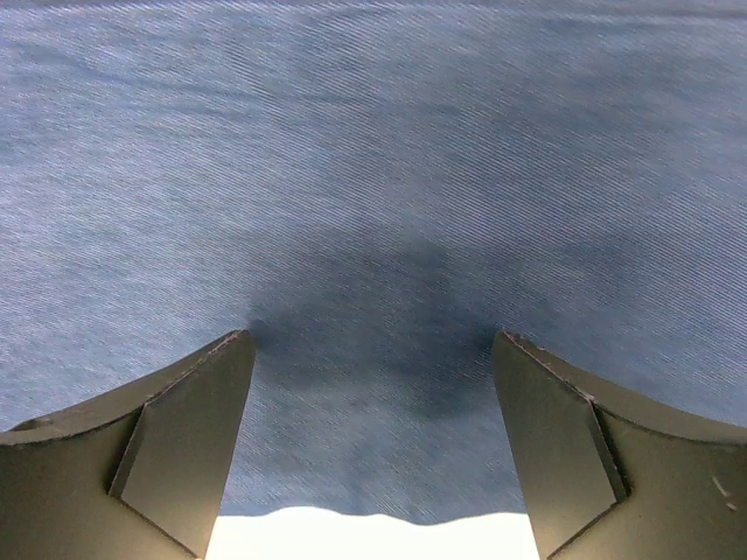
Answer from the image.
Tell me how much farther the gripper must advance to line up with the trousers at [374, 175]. 2.9 cm
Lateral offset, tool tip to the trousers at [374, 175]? 0.1 cm right
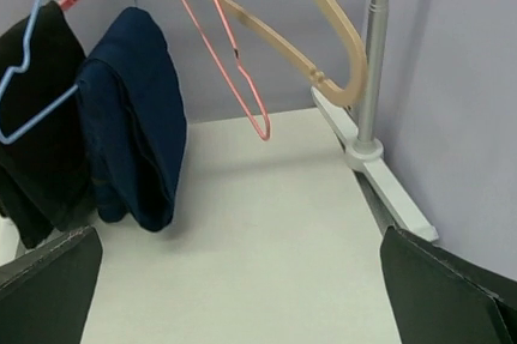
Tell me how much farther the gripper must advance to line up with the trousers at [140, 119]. 31.3 cm
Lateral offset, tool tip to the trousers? 11.1 cm left
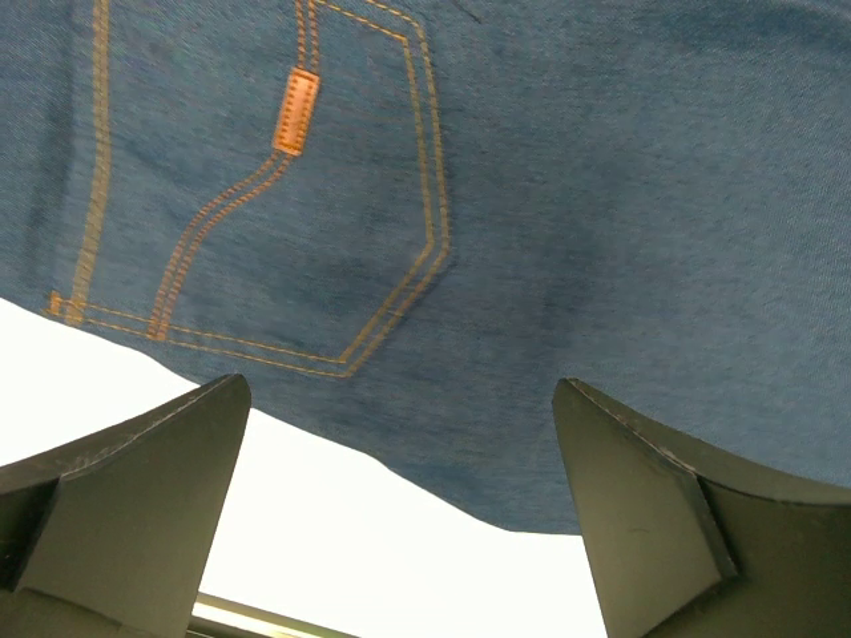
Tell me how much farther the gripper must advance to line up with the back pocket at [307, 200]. 9.6 cm
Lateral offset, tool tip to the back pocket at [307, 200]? 4.2 cm left
